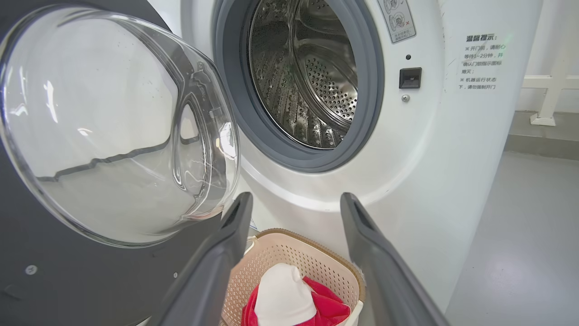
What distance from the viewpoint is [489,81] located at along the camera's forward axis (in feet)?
0.618

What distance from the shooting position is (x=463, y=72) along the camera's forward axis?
0.196 m

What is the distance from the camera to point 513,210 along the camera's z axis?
1.926ft

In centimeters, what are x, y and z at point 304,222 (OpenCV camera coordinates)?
(3.8, 13.7, 49.5)

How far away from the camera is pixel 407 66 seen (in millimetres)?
237

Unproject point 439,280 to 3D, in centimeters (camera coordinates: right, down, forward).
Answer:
(23.5, 18.3, 33.4)

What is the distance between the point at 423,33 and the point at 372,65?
5.8 centimetres

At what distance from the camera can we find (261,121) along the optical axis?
0.498 meters

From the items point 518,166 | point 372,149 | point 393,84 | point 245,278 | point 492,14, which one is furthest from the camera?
point 518,166

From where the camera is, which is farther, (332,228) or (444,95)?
(332,228)

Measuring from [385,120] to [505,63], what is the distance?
125 millimetres

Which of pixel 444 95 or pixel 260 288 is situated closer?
pixel 444 95

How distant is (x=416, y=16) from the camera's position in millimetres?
208

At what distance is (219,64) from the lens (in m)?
0.419

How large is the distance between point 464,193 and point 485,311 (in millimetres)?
350

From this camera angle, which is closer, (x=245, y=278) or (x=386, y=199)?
(x=386, y=199)

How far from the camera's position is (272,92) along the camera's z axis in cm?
56.4

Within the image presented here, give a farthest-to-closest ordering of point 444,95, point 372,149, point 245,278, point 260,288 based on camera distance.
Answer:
point 245,278, point 260,288, point 372,149, point 444,95

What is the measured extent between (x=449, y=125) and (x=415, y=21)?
0.357ft

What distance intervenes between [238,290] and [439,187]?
17.69 inches

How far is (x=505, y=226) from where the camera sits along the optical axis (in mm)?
554

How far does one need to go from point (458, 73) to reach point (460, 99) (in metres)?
0.025

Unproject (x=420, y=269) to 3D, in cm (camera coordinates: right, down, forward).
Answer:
(21.2, 17.2, 34.6)
